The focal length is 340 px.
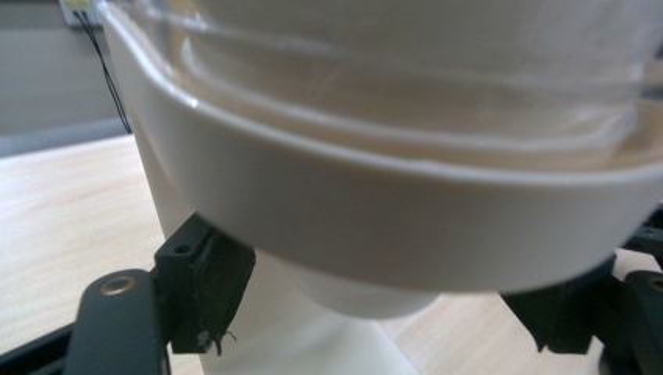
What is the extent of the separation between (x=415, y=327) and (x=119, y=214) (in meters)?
0.272

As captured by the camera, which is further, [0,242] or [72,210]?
[72,210]

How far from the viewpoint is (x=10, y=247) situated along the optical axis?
0.895 ft

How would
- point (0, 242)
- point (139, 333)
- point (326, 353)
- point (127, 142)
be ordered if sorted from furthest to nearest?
point (127, 142)
point (0, 242)
point (326, 353)
point (139, 333)

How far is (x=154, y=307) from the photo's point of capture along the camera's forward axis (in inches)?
2.33

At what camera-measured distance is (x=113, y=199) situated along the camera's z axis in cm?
32.6

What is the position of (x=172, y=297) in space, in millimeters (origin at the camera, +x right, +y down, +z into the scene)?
(-32, 22, 67)

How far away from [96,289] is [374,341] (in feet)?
0.586

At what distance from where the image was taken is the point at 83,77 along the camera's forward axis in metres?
1.276

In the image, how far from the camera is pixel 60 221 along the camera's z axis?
29.9cm

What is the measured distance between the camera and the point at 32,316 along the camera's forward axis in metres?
0.223

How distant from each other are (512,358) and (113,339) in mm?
234

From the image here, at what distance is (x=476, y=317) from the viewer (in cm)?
23.5

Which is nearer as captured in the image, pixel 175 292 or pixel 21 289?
pixel 175 292

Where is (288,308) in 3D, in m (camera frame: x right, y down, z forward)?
(-0.024, 0.067, 0.188)

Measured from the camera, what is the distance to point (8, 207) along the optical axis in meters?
0.314

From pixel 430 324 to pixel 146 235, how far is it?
0.238 metres
